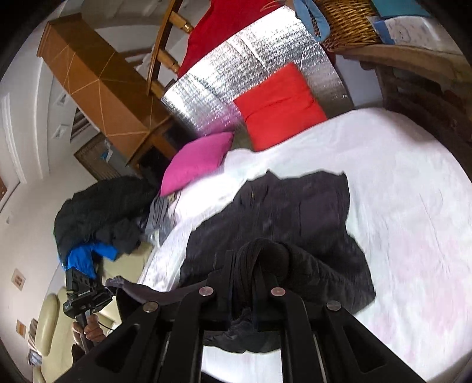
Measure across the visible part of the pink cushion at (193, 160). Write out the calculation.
True size: about 42.7 cm
Opposite edges: (162, 178), (232, 139)
Size in pixels = sqrt((232 - 162)^2 + (178 - 139)^2) = 80 px
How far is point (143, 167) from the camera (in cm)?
109.6
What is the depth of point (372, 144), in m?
0.390
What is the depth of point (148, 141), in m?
1.025
